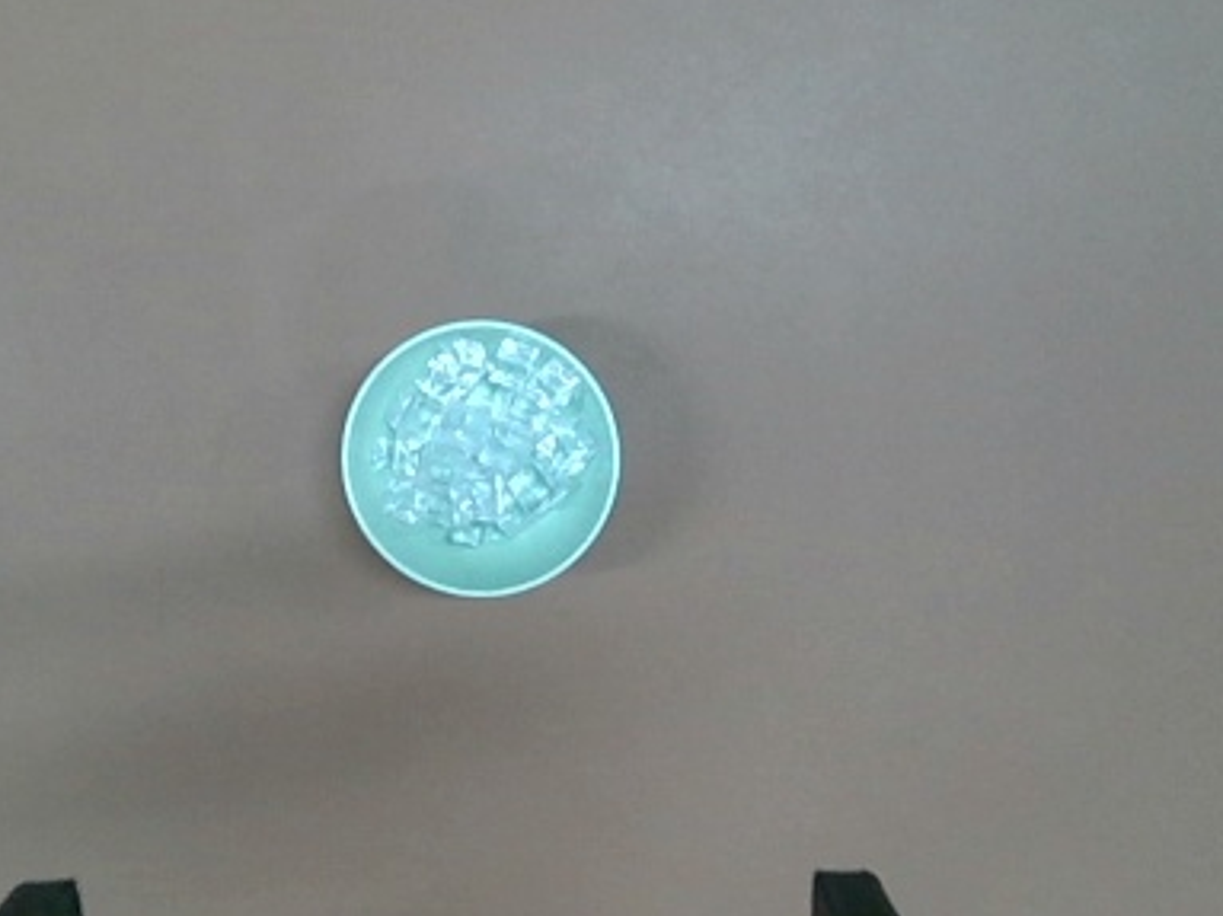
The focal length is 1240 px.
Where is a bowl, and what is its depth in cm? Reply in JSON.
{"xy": [384, 518], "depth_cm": 61.7}
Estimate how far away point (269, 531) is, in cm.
65.5
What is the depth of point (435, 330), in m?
0.589
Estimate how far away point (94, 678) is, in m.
0.667
